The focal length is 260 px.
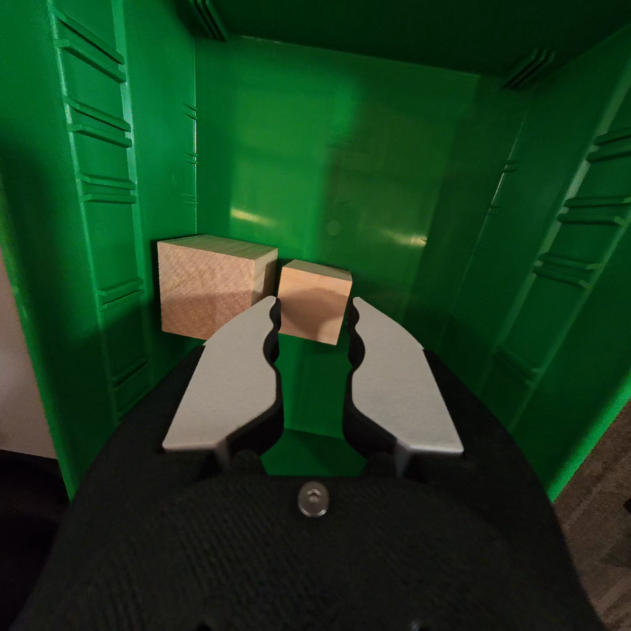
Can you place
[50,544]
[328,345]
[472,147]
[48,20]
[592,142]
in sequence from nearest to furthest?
[48,20] < [592,142] < [472,147] < [328,345] < [50,544]

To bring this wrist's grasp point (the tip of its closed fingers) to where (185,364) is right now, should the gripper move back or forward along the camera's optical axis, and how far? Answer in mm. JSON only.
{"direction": "back", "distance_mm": 60}

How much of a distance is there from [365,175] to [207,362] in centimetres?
13.9

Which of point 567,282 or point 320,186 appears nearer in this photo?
point 567,282

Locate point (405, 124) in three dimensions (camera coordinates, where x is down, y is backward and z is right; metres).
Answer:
(-0.107, -0.148, 0.051)

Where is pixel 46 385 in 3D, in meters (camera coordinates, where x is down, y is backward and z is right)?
(0.028, -0.106, -0.108)

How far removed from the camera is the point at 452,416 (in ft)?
0.234

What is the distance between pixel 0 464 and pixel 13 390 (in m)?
0.204

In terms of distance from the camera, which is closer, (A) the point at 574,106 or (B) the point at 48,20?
(B) the point at 48,20

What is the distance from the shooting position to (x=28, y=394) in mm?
246

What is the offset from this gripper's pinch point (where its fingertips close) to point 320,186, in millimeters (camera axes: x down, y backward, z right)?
(-72, -17, 3)

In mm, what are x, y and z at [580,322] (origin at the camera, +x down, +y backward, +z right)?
(3, -102, 102)

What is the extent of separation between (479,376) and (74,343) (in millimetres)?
201

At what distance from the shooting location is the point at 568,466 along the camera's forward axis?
10.1cm

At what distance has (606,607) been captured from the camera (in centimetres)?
144.0

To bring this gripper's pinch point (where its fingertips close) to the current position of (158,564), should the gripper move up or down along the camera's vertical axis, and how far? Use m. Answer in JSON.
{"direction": "down", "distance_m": 0.047}

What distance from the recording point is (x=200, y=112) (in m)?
0.153

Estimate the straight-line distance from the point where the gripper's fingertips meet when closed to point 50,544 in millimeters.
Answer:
471

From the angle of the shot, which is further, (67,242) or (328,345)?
(328,345)

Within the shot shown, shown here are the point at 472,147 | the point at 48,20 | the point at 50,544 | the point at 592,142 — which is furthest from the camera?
the point at 50,544

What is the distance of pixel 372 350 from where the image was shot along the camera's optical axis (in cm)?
9.4

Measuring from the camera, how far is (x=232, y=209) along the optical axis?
0.170 meters

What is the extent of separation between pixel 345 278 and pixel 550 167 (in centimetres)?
10.7

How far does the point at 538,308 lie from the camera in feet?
0.395

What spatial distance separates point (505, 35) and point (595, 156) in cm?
6.4

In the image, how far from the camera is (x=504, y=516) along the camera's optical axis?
0.052m

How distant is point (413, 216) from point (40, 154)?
17.1 centimetres
